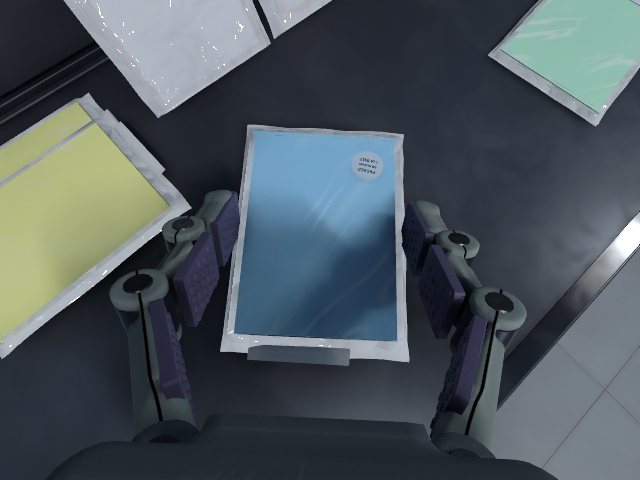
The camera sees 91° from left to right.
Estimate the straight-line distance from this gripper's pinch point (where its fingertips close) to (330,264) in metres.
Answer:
0.018

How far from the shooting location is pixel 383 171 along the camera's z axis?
0.159 m

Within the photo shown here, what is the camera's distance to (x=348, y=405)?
0.528 feet

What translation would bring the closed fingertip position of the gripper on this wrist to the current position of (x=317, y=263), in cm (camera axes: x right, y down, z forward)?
(-0.2, 1.5, 0.6)

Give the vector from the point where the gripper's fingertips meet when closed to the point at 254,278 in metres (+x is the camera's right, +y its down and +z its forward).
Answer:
(-0.030, 0.022, 0.004)

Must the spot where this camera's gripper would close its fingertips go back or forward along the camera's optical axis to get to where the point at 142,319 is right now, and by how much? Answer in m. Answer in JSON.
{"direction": "back", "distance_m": 0.059}

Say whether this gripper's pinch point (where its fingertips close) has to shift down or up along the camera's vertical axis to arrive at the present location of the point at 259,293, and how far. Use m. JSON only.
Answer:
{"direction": "down", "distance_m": 0.029}

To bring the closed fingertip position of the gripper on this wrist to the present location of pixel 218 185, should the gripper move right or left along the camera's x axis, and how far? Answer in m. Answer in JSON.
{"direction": "left", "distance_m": 0.062}

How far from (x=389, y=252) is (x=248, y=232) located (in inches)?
2.65

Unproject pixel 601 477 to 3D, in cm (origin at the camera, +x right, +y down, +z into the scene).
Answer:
(99.4, 83.9, 111.4)

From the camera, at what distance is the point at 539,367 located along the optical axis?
3.960ft

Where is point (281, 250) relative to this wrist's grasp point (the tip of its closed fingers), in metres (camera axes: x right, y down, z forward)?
(-0.018, 0.009, 0.007)

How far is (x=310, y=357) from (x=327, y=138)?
107 mm

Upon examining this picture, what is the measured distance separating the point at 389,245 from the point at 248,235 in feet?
0.219

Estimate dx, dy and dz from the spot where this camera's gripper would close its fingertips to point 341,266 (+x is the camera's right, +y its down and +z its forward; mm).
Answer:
(9, 17, 6)

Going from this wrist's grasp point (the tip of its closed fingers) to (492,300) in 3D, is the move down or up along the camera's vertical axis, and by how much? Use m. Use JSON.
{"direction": "down", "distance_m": 0.022}

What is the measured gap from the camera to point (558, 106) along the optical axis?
211 millimetres

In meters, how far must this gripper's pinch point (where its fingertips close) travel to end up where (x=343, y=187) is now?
0.029

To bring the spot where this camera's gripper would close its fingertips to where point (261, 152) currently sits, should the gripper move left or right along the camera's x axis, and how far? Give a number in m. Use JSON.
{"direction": "left", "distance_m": 0.030}

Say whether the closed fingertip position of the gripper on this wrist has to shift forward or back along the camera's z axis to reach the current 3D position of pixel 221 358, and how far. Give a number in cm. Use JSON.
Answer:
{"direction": "forward", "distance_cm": 2.6}
